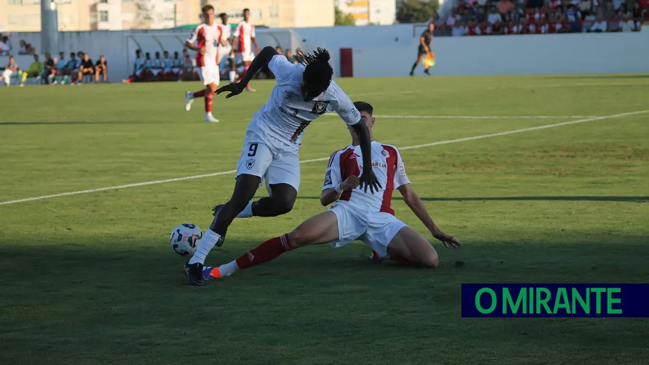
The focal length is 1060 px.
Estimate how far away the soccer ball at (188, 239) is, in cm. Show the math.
Endpoints: (170, 235), (203, 235)
Real size ≈ 23.7 cm
Size in the image = 203 - 170 = 33 px
Depth = focal length · real size / size in the image = 1060 · 23.7 / 33 = 761.3 cm
